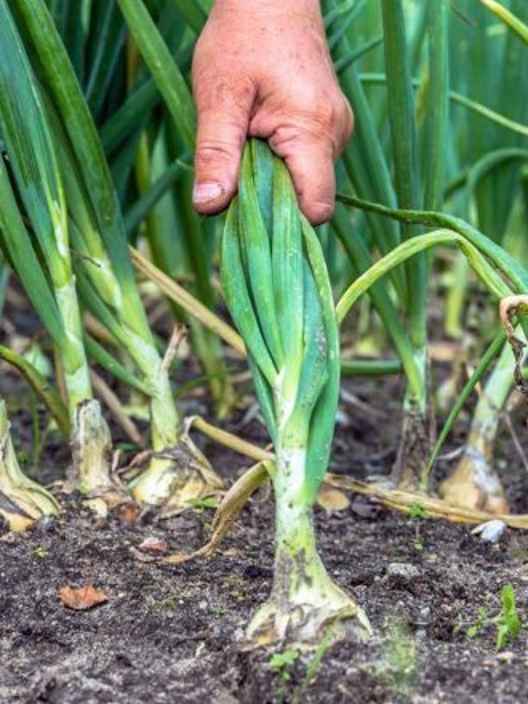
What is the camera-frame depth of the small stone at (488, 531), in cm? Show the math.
Edges: (471, 530), (506, 530)
Physical size across the view: about 2.0 cm
Size in the image = 506 - 471 = 35 px
Focal length: about 2070 px
Depth = focal length * physical size / size in the image = 2070 * 2.0 / 35 = 118.3 cm
